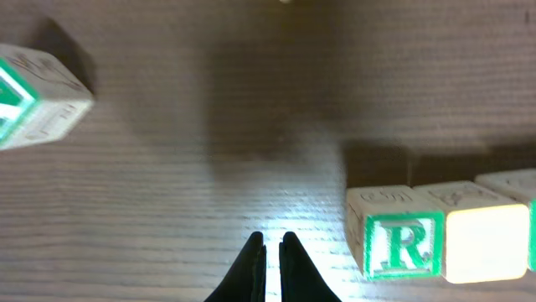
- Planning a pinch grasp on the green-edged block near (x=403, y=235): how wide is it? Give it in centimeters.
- roughly 3.0 centimeters
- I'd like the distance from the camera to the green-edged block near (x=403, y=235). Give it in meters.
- About 0.102 meters from the camera.
